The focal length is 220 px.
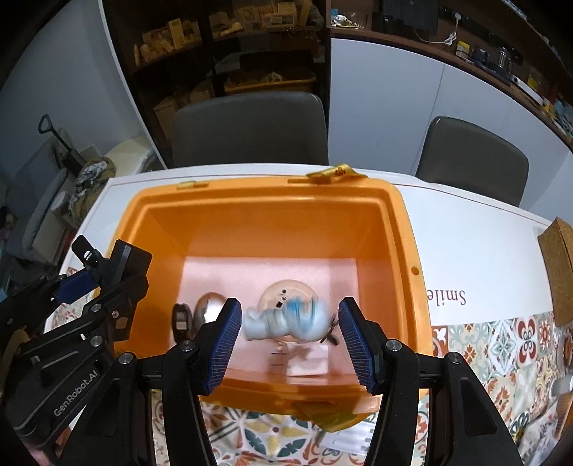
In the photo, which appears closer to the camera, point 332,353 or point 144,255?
point 144,255

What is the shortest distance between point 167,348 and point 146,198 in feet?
0.653

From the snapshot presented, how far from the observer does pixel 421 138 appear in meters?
0.687

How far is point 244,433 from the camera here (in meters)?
0.201

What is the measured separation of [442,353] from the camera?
0.757 feet

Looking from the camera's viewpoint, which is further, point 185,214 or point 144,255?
point 185,214

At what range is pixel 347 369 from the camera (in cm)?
22.6

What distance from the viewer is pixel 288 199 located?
0.207 meters

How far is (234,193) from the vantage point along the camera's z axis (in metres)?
0.208

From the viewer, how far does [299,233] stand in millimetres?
253

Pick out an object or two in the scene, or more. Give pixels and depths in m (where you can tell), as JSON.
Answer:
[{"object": "patterned tile mat", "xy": [501, 344]}, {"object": "woven block", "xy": [559, 269]}, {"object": "pale round disc", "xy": [287, 290], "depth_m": 0.239}, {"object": "white charger", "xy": [344, 441]}]

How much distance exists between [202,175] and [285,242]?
287 mm

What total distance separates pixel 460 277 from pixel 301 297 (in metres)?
0.274

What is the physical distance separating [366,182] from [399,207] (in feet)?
0.130

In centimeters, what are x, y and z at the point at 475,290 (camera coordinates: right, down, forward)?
(31.2, 7.3, 26.9)

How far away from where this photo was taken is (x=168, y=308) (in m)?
0.265

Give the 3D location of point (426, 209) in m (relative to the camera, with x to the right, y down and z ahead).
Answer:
(0.257, -0.070, 0.354)

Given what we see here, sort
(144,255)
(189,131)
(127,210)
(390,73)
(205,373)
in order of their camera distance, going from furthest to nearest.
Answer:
(390,73)
(189,131)
(127,210)
(144,255)
(205,373)
